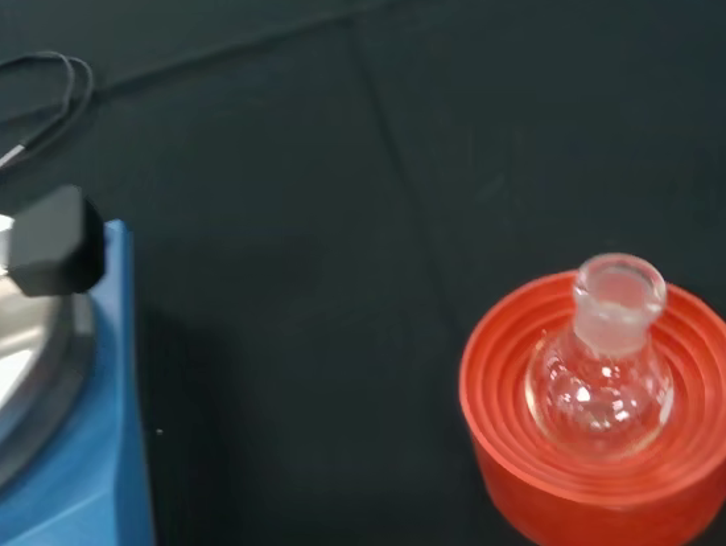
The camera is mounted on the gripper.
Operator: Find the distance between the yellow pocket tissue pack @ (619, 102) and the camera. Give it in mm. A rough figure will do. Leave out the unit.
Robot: yellow pocket tissue pack not found
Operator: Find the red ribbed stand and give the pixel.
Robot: (599, 525)
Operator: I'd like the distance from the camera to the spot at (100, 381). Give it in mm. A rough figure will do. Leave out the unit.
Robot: 314
